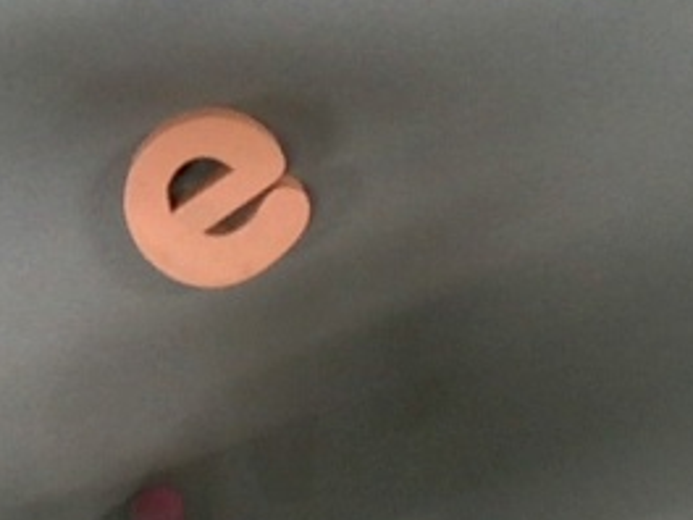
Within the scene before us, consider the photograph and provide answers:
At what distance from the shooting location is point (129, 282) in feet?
0.503

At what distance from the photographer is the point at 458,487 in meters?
0.174

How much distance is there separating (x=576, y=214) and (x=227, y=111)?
0.188ft

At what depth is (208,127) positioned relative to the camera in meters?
0.144

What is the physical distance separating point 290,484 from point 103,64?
74mm

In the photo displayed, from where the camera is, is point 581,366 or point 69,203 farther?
point 581,366

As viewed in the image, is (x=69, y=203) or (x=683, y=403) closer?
(x=69, y=203)

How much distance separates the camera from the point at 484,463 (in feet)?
0.569

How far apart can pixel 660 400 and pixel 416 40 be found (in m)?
0.074

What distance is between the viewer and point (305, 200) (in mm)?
149

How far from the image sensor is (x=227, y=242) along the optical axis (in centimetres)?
14.9

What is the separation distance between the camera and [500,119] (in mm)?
157

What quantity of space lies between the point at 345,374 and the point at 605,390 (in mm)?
44

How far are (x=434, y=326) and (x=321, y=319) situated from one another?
0.018 meters

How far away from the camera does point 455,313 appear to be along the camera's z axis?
165mm

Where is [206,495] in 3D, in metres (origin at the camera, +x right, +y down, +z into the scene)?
(-0.023, 0.038, 0.166)

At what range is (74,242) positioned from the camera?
150 mm

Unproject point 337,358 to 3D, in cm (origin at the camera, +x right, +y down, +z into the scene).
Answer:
(-0.2, 1.6, 16.3)

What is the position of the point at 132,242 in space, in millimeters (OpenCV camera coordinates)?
(-32, -3, 152)

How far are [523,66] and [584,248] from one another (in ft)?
0.101

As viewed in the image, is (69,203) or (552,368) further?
(552,368)
